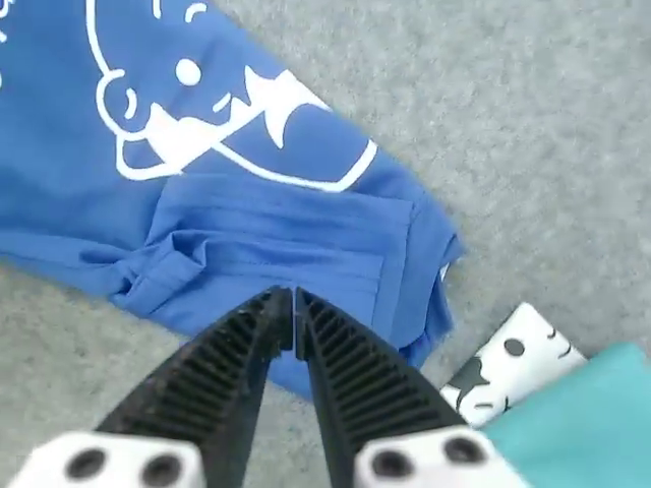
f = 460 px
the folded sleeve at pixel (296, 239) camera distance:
212 millimetres.
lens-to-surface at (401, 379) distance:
97 millimetres.
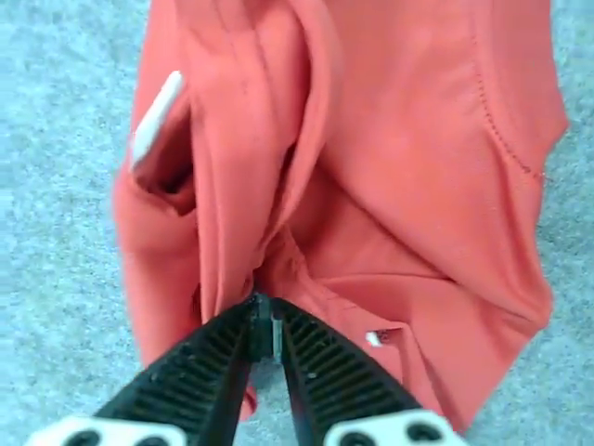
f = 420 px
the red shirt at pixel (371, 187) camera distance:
145 millimetres.
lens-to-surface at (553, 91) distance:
144 millimetres.
